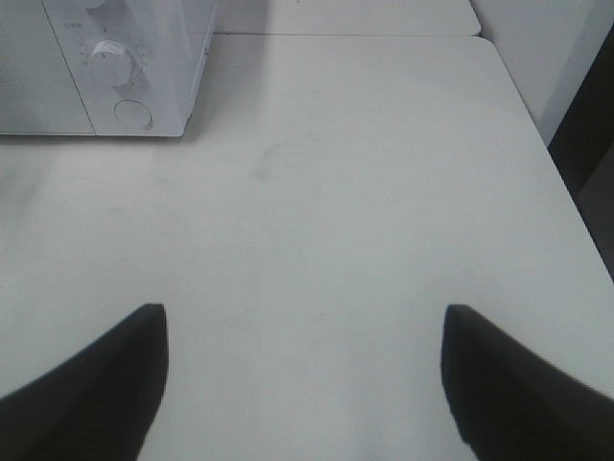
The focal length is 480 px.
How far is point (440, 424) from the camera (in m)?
0.338
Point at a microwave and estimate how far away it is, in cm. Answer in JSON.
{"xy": [92, 67], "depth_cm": 43.5}
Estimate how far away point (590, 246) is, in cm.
45.0
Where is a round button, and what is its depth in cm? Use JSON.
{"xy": [132, 114], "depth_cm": 49.4}
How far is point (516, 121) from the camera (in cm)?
57.4
